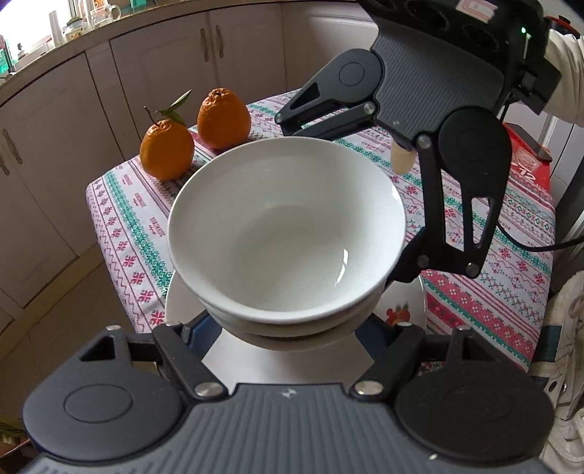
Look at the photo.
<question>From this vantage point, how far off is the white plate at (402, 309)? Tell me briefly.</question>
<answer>Depth: 18.4 centimeters.</answer>
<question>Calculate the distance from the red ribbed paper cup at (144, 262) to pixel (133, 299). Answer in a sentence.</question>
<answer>There isn't a red ribbed paper cup in this view.</answer>
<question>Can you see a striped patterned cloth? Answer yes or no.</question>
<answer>Yes.</answer>
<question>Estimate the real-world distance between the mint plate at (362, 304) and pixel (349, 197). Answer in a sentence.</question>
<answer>I don't see any mint plate in this image.</answer>
